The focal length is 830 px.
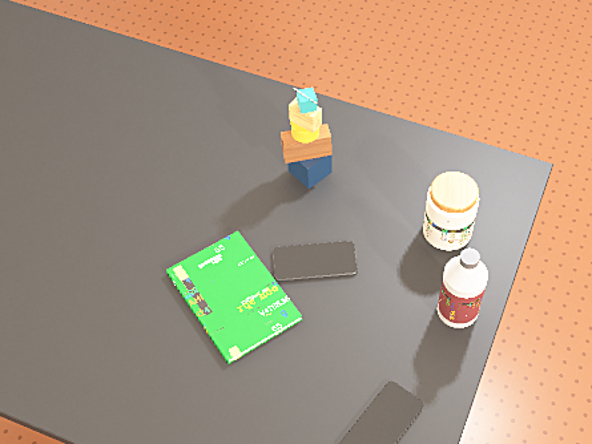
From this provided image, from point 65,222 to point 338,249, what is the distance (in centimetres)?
49.6

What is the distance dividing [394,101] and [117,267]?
1.539 metres

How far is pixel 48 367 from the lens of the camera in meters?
1.371

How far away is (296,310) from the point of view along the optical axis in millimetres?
1392

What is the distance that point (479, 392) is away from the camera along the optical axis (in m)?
2.177

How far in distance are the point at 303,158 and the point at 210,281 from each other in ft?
0.920

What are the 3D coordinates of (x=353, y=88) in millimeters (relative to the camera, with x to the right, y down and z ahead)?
(194, -453, 2831)

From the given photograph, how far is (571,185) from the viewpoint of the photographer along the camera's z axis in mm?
2554

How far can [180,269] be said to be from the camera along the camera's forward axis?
1.451 metres

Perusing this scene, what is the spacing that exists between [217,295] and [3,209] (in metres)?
0.449

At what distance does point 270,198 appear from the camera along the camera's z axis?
1.546 metres

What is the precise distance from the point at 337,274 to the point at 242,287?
6.41 inches

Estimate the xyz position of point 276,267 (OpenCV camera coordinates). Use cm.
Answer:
(-3.4, 8.0, 144.9)

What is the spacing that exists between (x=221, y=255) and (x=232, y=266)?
30 mm

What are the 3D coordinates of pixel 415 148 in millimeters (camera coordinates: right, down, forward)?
(231, -143, 1600)

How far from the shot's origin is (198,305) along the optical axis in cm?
140.8

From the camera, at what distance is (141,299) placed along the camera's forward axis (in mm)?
1435

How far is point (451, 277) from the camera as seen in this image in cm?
128.3
